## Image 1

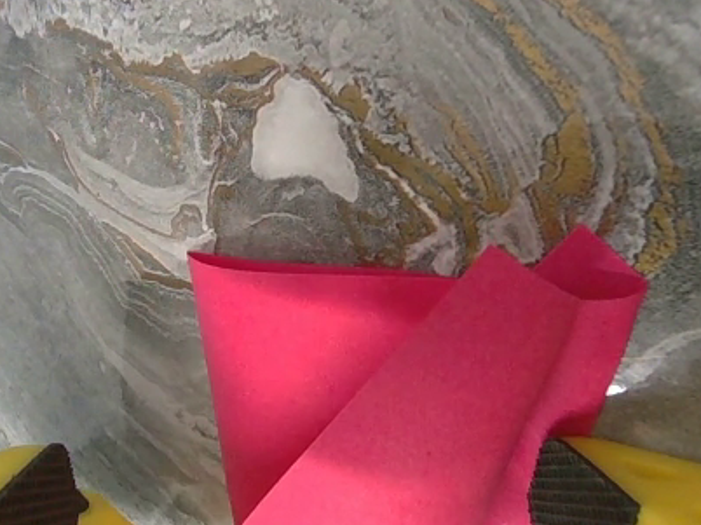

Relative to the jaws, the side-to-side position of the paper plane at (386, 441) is 11 millimetres right.
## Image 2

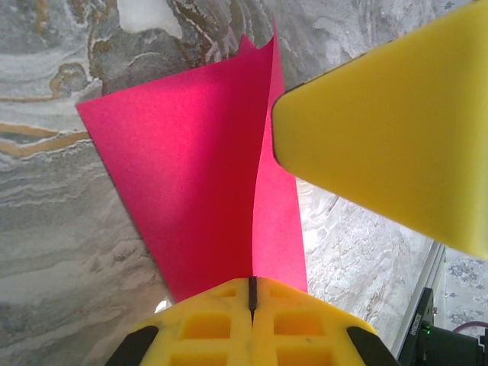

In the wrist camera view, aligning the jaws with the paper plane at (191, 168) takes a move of 20 millimetres left and 34 millimetres up.
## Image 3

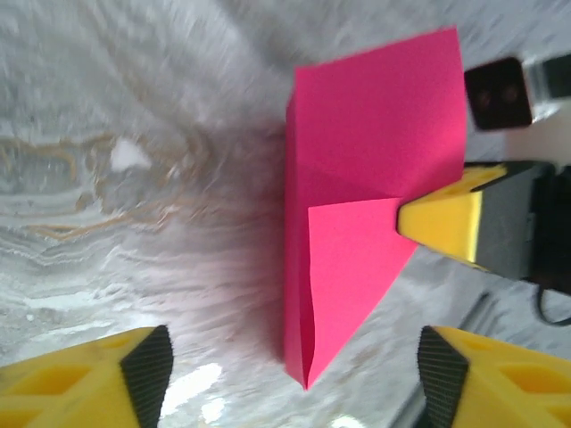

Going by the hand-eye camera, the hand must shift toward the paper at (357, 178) up.
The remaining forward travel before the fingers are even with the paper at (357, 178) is 101 millimetres.
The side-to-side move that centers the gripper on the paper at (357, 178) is 32 millimetres right.
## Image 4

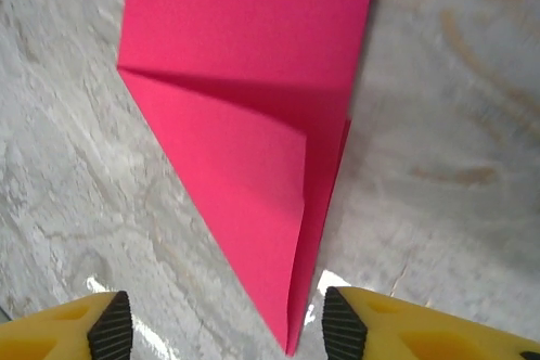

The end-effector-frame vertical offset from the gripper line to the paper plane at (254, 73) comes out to 31 millimetres up.
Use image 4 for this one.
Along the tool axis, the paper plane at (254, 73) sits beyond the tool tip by 82 millimetres.
